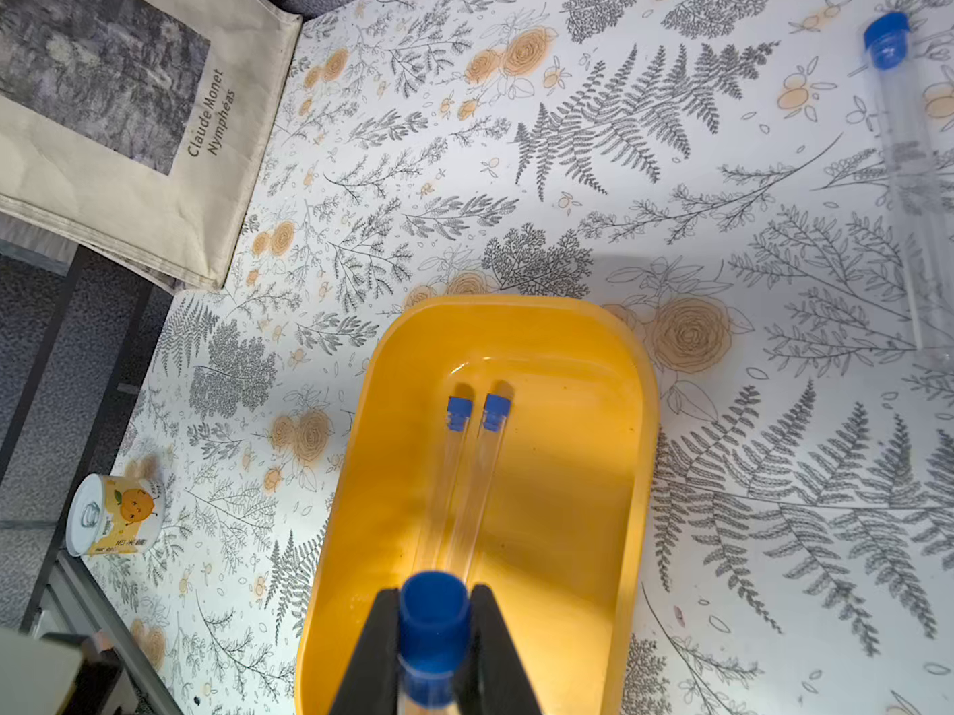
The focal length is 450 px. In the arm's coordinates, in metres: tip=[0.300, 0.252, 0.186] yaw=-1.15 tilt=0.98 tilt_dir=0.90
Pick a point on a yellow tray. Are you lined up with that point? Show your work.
Yellow tray: at (558, 549)
Spot straight below the gripper: (624, 574)
Error right in the image ≈ -0.033 m
Error up in the image ≈ 0.010 m
Image right, in the arm's axes = (cos(yaw), sin(yaw)) = (cos(-1.15), sin(-1.15)) = (0.408, -0.913)
Image up, in the arm's axes = (-sin(yaw), cos(yaw)) = (0.913, 0.408)
Move = error right × image right + error up × image up = -0.033 × (0.408, -0.913) + 0.010 × (0.913, 0.408) = (-0.004, 0.034) m
Target = tip + move = (0.300, 0.252) + (-0.004, 0.034) = (0.296, 0.286) m
Length of the move = √((-0.004)² + 0.034²) = 0.034 m
Lined up (within 0.02 m)? 0.034 ≥ 0.02, so no
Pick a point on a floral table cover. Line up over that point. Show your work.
Floral table cover: at (585, 123)
Spot straight below the gripper: (624, 574)
Error right in the image ≈ 0.014 m (measured in the arm's xy plane; from this camera angle, the point appears left of the landing spot)
Error up in the image ≈ 0.263 m
Image right, in the arm's axes = (cos(yaw), sin(yaw)) = (cos(-1.15), sin(-1.15)) = (0.408, -0.913)
Image up, in the arm's axes = (-sin(yaw), cos(yaw)) = (0.913, 0.408)
Move = error right × image right + error up × image up = 0.014 × (0.408, -0.913) + 0.263 × (0.913, 0.408) = (0.246, 0.095) m
Target = tip + move = (0.300, 0.252) + (0.246, 0.095) = (0.546, 0.347) m
Length of the move = √(0.246² + 0.095²) = 0.264 m
Lined up to begin with (within 0.02 m)? 0.264 ≥ 0.02, so no
